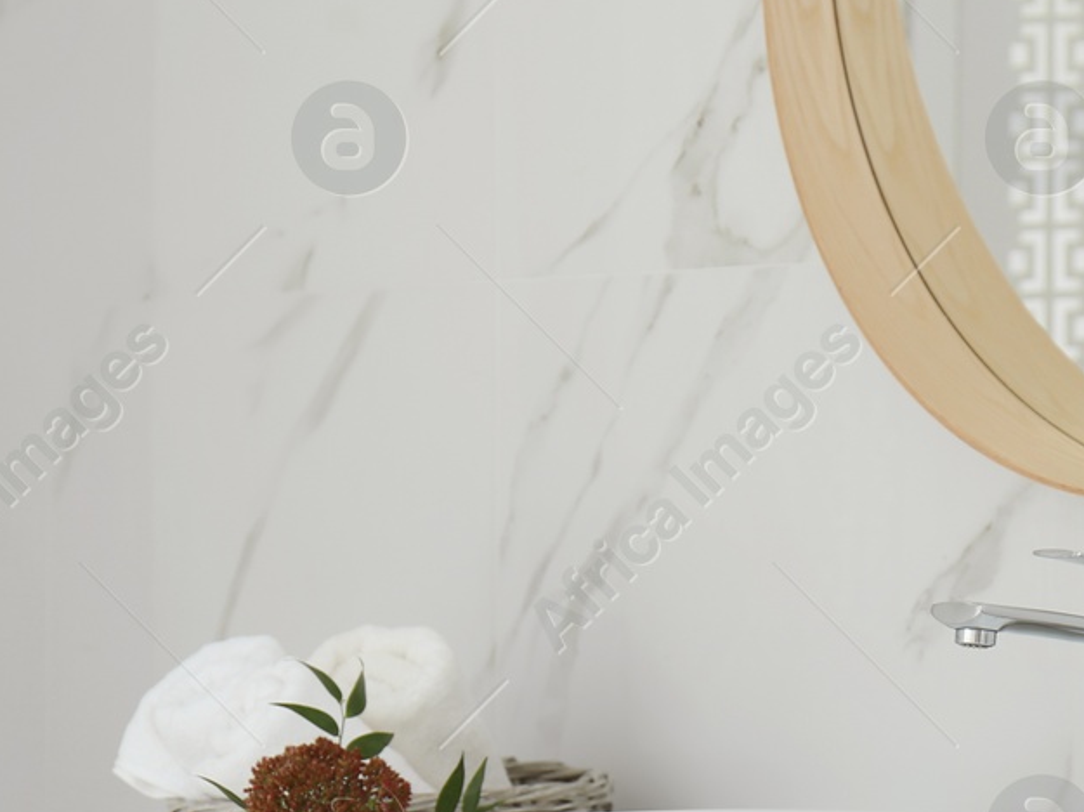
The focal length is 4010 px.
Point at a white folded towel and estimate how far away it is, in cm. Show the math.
Position in the image: (226, 722)
Edges: (122, 741), (373, 694)
Span in the image = sqrt((373 - 122)**2 + (741 - 694)**2) = 255 px
Physical span ~ 15.3 cm
Distance from the camera = focal length * physical span / span in the image = 4010 * 15.3 / 255 = 240.6 cm
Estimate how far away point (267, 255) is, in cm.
292.8
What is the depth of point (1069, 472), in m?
2.361
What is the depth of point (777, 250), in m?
2.575
